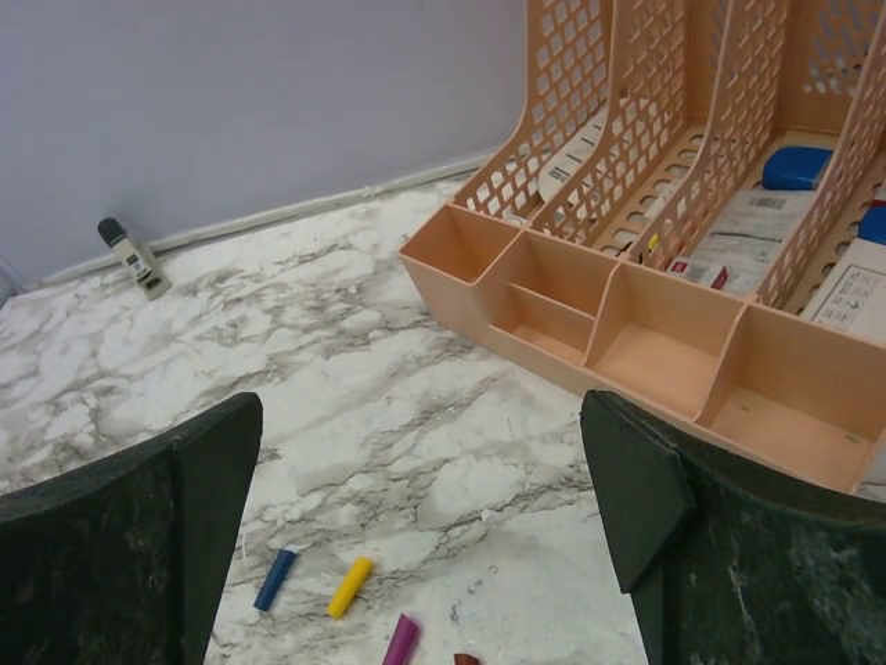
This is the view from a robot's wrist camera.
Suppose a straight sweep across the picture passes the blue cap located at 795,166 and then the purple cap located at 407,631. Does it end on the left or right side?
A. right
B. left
B.
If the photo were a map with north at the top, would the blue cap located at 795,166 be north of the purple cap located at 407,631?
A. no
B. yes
B.
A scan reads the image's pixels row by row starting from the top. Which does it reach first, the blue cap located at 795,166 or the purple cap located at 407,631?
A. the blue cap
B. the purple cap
A.
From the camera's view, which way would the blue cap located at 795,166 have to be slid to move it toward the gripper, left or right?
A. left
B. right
A.
